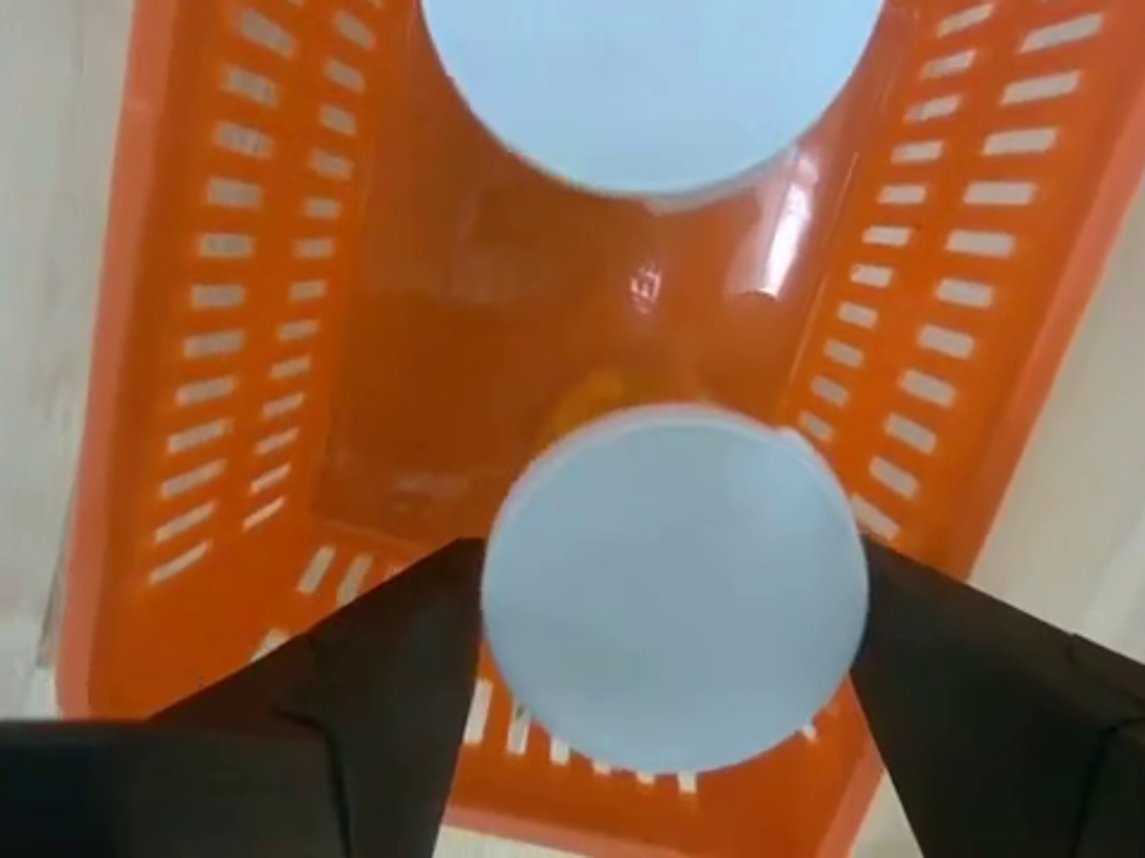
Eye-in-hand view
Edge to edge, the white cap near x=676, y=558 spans 4.3 cm.
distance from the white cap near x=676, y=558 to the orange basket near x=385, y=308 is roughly 8.7 cm
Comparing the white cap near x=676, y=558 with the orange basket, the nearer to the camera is the white cap.
